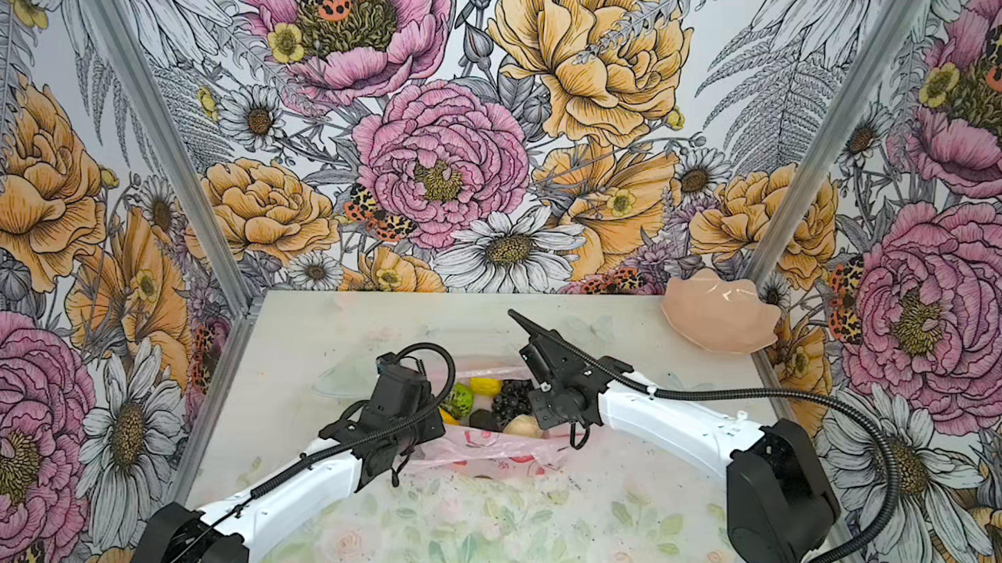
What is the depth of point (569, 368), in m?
0.720
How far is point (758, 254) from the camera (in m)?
1.174
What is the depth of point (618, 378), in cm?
61.5
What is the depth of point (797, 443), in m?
0.498
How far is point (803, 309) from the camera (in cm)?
106.8
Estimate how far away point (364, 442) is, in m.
0.595
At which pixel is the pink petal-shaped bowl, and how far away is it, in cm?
(724, 314), 121.0 cm
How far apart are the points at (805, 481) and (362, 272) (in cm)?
97.4
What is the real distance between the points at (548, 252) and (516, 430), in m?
0.435
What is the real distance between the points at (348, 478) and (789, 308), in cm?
99.1
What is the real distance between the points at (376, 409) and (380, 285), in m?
0.630
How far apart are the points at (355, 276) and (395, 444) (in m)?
0.665
